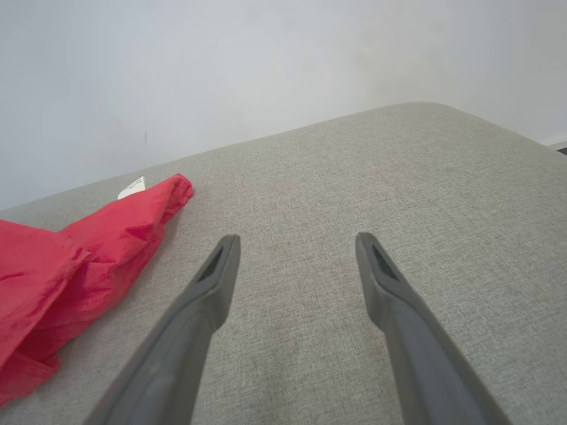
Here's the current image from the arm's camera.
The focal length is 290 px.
Query: Which is closer: the spot at (282,166), the spot at (117,278)?
Result: spot at (117,278)
Query: Is the spot at (359,26) at less than 20 cm from the camera? (Y/N)
Result: N.
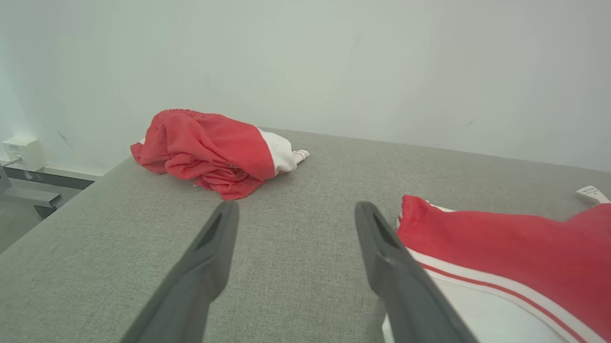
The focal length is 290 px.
Query: Which is closer: the spot at (503,139), the spot at (510,15)?
Result: spot at (510,15)
Query: Is the spot at (154,112) at less than 100 cm from the camera? (Y/N)
Result: Y.
